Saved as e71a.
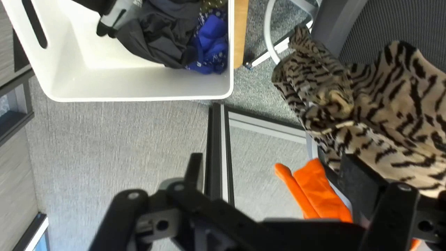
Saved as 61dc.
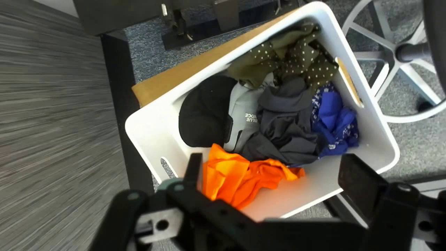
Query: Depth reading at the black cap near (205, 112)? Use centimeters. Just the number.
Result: 53.4
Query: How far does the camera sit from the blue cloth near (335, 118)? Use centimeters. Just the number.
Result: 50.4
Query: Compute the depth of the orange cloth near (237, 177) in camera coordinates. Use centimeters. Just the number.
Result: 52.6
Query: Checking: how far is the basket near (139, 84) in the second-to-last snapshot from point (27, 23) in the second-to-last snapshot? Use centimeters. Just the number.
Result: 22.3
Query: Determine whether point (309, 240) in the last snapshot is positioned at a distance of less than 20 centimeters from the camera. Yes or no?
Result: Yes
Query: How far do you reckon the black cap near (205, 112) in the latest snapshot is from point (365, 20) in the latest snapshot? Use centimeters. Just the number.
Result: 98.4
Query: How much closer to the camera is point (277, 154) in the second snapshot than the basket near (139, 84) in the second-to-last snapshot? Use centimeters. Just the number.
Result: 10.3
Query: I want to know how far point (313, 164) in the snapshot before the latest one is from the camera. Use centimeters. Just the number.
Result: 33.4
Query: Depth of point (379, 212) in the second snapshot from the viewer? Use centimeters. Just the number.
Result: 9.1
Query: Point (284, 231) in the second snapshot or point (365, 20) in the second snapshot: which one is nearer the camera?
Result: point (284, 231) in the second snapshot
